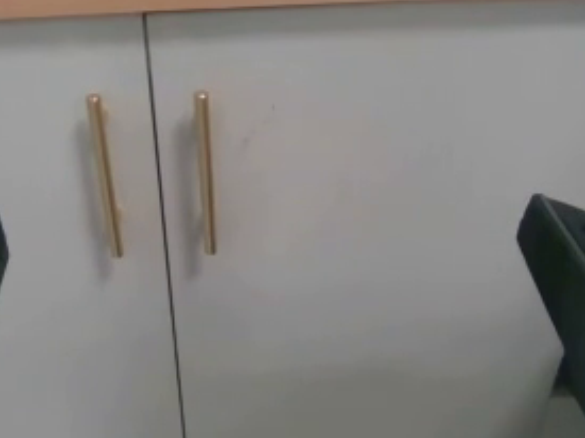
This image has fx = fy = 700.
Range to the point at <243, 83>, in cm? 47.7 cm
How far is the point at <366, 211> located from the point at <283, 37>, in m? 0.156 m
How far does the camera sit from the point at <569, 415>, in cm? 72.9 cm
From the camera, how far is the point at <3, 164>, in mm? 486 mm
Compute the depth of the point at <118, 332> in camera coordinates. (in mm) 588 mm
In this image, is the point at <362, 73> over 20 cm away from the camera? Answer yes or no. yes
